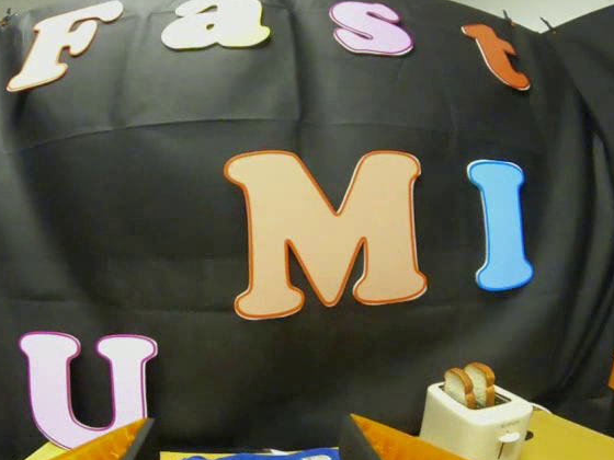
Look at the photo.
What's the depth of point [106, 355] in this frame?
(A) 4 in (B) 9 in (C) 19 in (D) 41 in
C

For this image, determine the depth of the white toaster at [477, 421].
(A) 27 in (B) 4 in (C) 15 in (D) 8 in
C

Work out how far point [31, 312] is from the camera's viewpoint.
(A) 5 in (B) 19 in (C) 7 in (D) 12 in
B

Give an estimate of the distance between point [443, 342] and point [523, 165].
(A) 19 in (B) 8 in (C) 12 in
A

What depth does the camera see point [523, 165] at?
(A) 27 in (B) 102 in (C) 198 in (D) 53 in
A

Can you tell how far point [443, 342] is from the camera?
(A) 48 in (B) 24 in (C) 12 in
B

